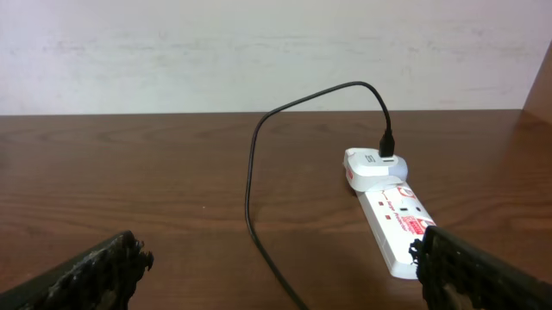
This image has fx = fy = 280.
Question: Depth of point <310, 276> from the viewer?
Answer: 10.5 inches

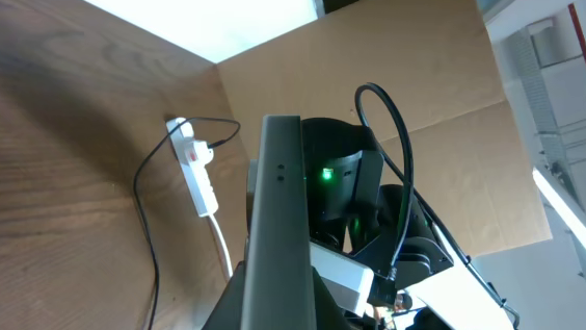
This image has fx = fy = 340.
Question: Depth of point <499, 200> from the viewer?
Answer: 37.8 inches

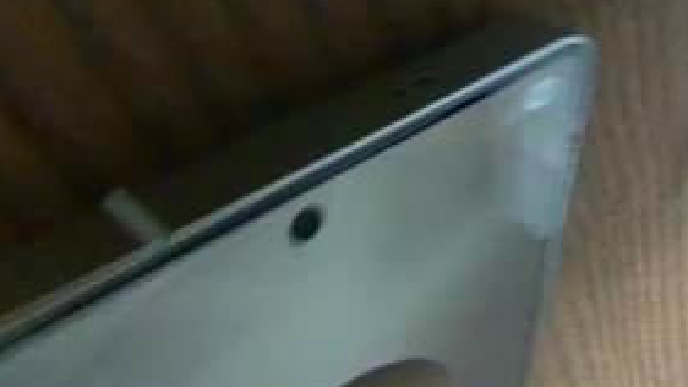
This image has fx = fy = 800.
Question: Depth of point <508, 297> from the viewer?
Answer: 4.3 inches

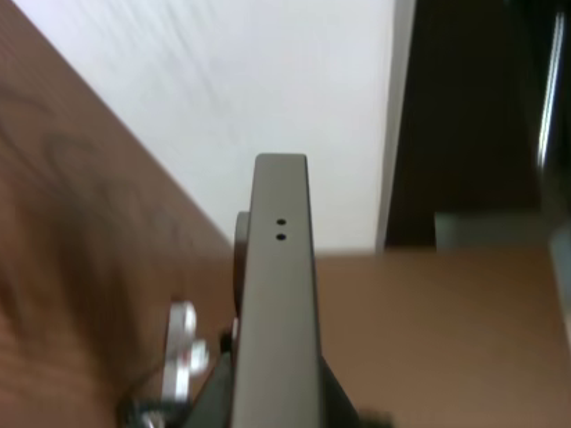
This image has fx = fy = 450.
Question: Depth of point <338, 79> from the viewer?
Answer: 21.3 inches

